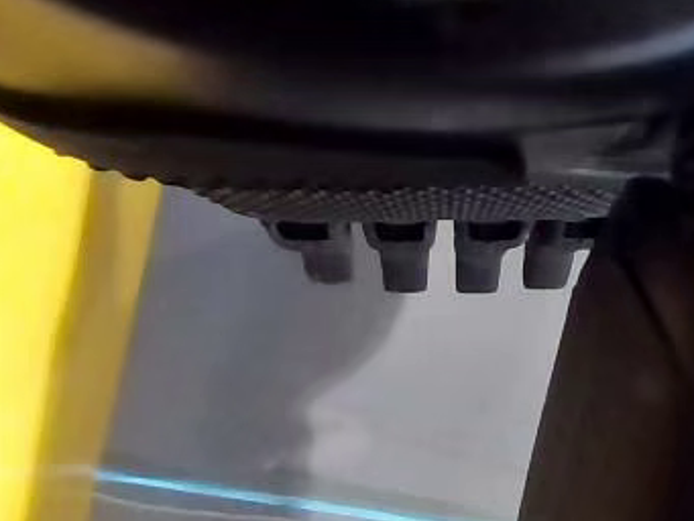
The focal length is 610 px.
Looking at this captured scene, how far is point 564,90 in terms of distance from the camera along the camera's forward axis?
0.162 ft

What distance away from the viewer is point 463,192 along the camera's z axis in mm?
72

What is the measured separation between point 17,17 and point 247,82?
1.8 centimetres

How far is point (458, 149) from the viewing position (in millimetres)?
58

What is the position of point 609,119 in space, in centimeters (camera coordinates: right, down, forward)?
(2.2, -1.2, 5.1)

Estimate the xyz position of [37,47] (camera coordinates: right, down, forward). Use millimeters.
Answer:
(-24, -17, 56)

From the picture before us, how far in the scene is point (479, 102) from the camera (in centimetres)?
5.2

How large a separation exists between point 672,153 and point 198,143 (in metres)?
0.04

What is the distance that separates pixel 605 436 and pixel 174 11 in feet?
0.17

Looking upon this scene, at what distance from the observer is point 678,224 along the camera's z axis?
5.2cm

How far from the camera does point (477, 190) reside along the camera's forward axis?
7.0cm

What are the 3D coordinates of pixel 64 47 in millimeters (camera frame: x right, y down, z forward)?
(-22, -17, 56)

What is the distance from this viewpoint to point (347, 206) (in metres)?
0.09

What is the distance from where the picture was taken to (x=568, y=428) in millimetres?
61

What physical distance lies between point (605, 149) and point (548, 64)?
1.2 centimetres

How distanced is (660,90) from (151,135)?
0.05m

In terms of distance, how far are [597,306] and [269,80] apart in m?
0.04

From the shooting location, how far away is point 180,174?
7.3 cm
